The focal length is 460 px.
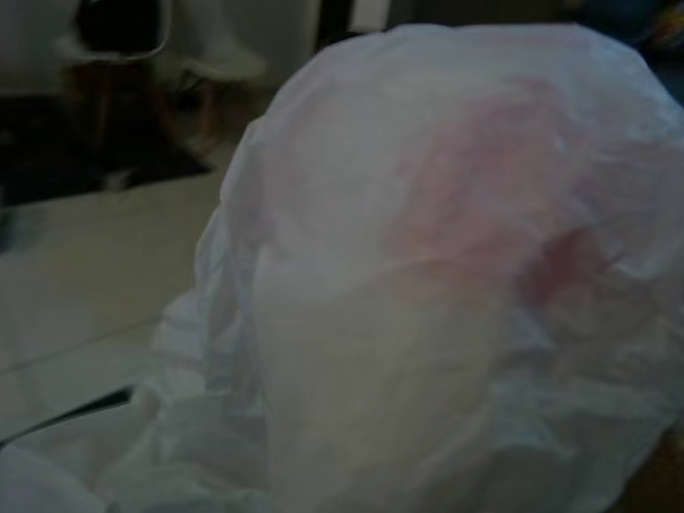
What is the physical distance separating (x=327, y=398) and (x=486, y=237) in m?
0.054

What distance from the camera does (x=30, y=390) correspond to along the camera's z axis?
0.976 metres

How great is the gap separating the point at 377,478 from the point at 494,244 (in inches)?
2.39

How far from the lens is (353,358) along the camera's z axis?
0.362 feet

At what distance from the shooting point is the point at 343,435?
0.108 metres

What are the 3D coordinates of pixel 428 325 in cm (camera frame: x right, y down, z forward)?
(2.0, 1.6, 10.7)

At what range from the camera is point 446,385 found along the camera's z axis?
0.344ft

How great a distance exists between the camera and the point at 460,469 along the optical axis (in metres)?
0.103

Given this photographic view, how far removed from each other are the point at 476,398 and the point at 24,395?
114.1 cm

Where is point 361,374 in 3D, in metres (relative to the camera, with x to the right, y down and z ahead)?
(0.005, 0.028, 0.109)

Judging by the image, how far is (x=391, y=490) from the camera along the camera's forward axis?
0.105 meters

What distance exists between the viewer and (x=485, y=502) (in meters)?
0.106

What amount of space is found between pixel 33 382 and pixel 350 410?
3.720 feet

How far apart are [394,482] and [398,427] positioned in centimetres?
1.2

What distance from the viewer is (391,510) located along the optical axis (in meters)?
0.107

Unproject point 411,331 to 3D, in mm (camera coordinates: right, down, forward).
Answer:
(16, 17, 107)

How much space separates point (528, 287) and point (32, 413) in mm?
1118

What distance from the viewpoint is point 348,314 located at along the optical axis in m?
0.112
